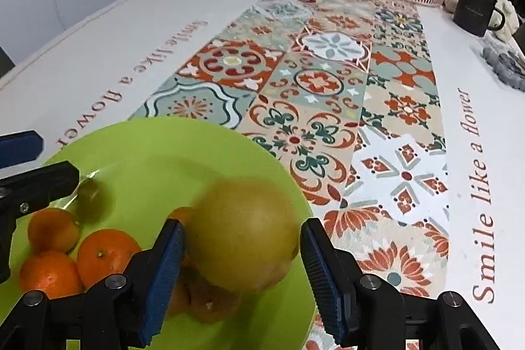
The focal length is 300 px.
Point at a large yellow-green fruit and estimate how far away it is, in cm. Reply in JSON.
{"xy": [242, 232], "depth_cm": 10.6}
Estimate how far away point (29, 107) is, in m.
0.285
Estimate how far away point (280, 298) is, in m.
0.140
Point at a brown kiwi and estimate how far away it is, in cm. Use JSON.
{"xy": [213, 303], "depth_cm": 13.0}
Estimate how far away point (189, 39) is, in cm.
36.8
